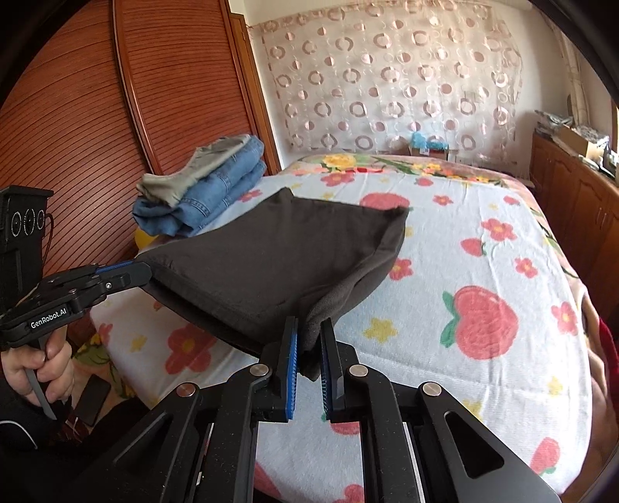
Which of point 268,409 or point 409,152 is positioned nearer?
point 268,409

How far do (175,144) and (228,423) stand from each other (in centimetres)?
103.1

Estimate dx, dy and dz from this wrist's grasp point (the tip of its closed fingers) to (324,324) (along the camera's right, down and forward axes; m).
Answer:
(0.006, -0.009, -0.018)

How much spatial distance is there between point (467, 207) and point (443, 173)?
914 mm

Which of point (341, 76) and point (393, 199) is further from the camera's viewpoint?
point (341, 76)

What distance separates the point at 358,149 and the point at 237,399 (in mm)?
2109

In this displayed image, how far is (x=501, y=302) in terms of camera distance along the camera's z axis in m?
0.163

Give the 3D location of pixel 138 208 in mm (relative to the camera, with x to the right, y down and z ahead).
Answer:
(-302, -103, 340)

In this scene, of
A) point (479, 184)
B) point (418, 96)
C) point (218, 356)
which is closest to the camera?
point (218, 356)

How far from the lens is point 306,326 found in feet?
0.385

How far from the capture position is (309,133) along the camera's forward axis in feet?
6.309

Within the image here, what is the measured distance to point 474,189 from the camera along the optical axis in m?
0.312

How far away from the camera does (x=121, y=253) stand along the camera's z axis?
0.666 m

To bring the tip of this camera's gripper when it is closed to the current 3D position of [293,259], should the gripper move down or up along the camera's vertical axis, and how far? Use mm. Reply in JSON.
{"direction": "up", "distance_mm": 43}

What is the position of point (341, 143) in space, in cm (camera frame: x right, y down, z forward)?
(28.0, -105.9, 186.8)

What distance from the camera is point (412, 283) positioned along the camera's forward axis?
207mm

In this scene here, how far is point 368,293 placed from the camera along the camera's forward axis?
0.605ft

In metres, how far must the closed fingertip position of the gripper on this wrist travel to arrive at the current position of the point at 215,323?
0.066

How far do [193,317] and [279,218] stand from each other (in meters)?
0.175

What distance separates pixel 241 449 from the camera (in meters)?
0.045

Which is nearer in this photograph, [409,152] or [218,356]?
[218,356]

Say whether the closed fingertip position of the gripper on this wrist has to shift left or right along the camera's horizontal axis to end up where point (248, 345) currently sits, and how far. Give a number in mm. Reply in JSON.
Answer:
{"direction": "left", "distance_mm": 38}

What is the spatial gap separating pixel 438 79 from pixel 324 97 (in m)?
0.950

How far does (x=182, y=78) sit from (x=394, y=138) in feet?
5.180

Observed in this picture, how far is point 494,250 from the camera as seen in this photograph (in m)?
0.210

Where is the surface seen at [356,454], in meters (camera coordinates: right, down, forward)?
(0.030, 0.115, 0.111)

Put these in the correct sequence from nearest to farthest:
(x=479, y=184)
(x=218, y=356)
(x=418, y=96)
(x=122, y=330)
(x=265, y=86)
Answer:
(x=218, y=356) → (x=122, y=330) → (x=479, y=184) → (x=418, y=96) → (x=265, y=86)
